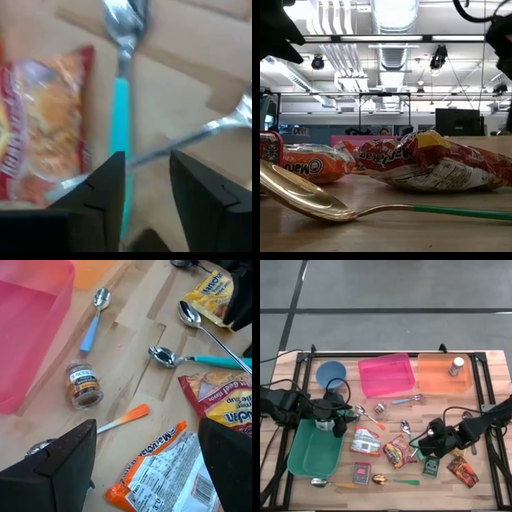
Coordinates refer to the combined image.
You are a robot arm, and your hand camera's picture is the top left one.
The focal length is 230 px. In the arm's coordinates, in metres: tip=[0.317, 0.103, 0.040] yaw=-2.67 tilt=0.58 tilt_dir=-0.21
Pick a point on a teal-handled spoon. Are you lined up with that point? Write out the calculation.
Teal-handled spoon: at (120, 105)
Going straight down, the gripper lands at: (179, 151)
Gap right in the image: about -0.041 m
Gap up in the image: about 0.032 m
Image right, in the arm's axes = (cos(yaw), sin(yaw)) = (cos(-2.67), sin(-2.67)) = (-0.891, -0.454)
Image up, in the arm's axes = (-sin(yaw), cos(yaw)) = (0.454, -0.891)
Move = gap right * image right + gap up * image up = -0.041 * (-0.891, -0.454) + 0.032 * (0.454, -0.891) = (0.051, -0.010) m
New position = tip + move = (0.317, 0.103) + (0.051, -0.010) = (0.368, 0.093) m
Length of the move = sqrt(0.051^2 + (-0.010)^2) = 0.052 m
Lined up (within 0.02 m)? 0.052 >= 0.02, so no
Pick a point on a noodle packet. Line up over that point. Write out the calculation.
Noodle packet: at (27, 126)
Going straight down, the gripper lands at: (179, 151)
Gap right in the image: about -0.098 m
Gap up in the image: about 0.017 m
Image right, in the arm's axes = (cos(yaw), sin(yaw)) = (cos(-2.67), sin(-2.67)) = (-0.891, -0.454)
Image up, in the arm's axes = (-sin(yaw), cos(yaw)) = (0.454, -0.891)
Move = gap right * image right + gap up * image up = -0.098 * (-0.891, -0.454) + 0.017 * (0.454, -0.891) = (0.095, 0.029) m
New position = tip + move = (0.317, 0.103) + (0.095, 0.029) = (0.412, 0.132) m
Length of the move = sqrt(0.095^2 + 0.029^2) = 0.099 m
Already lined up (within 0.02 m)? 0.099 >= 0.02, so no
